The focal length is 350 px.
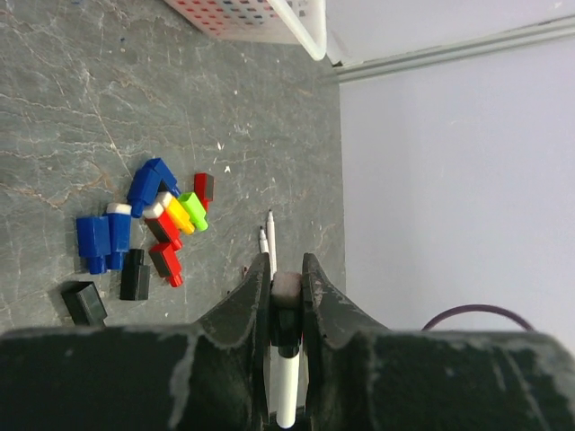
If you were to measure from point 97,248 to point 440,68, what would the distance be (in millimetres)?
840

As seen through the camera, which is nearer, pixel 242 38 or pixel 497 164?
pixel 242 38

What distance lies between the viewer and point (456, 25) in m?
0.706

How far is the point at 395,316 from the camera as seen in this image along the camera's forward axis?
0.791 metres

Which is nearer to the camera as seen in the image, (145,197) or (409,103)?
(145,197)

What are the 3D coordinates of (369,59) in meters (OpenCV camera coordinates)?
(0.185, -0.375, 0.843)

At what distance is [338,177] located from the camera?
78.7cm

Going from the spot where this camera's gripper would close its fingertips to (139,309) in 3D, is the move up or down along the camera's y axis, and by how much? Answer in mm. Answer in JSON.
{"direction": "down", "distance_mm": 45}

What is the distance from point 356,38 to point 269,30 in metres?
0.546

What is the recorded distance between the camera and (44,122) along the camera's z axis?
184 mm

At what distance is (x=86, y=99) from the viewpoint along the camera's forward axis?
0.683 ft

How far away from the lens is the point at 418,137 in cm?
80.8

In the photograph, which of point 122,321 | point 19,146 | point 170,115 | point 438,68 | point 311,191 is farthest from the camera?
point 438,68

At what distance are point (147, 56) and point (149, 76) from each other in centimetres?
1.5

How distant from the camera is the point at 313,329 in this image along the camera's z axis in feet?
0.251

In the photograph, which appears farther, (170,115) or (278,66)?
(278,66)

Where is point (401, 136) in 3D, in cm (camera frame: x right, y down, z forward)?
(25.4, -18.4, 82.2)

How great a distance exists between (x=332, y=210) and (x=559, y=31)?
580mm

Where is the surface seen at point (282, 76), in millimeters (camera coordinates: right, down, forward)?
(-15, -202, 510)

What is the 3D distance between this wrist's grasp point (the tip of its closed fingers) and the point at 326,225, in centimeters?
53.0

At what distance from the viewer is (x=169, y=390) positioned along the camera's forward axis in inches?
1.23

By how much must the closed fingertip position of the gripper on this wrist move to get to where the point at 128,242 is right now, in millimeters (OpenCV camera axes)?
(-100, -2, 68)

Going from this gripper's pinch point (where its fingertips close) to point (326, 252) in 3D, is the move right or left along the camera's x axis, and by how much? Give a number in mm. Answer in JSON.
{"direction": "right", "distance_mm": 66}

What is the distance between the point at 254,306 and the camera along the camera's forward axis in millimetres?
89

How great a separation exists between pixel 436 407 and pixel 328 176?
27.19 inches

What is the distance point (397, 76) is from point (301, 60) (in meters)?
0.352

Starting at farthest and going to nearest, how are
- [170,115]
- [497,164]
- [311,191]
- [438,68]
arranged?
[438,68]
[497,164]
[311,191]
[170,115]
